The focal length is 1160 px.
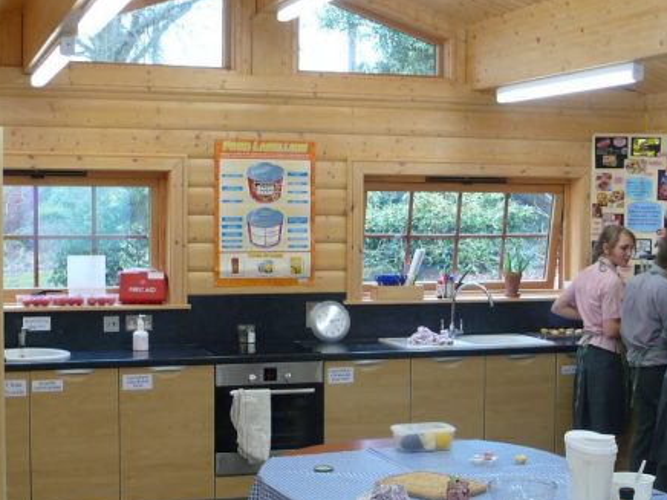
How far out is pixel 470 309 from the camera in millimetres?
7944

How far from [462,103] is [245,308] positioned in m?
1.99

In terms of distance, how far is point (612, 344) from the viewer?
6.84m

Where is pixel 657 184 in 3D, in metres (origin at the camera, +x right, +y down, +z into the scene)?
(2.19, -0.45, 7.70)

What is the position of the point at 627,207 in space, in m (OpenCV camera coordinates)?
(2.03, -0.30, 7.86)

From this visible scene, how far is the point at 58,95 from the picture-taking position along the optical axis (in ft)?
22.9

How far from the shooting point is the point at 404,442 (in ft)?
15.8

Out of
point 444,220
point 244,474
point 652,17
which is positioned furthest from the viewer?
point 444,220

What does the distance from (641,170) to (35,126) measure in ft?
12.9

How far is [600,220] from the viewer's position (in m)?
7.93

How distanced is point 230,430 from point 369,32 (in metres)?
2.76

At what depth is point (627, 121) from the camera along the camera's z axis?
317 inches

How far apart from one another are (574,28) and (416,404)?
97.0 inches

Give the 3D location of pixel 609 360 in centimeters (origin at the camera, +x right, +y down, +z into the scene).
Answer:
(167, 67, 688)

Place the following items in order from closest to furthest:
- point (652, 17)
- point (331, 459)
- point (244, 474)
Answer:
1. point (331, 459)
2. point (652, 17)
3. point (244, 474)

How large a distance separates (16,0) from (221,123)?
1395 mm

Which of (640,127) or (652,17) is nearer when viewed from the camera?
(652,17)

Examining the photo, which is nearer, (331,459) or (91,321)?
(331,459)

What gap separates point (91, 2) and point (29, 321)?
9.37ft

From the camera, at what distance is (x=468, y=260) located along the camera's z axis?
8176 millimetres

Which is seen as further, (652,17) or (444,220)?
(444,220)

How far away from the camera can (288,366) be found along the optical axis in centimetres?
691

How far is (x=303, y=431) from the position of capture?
6977 mm
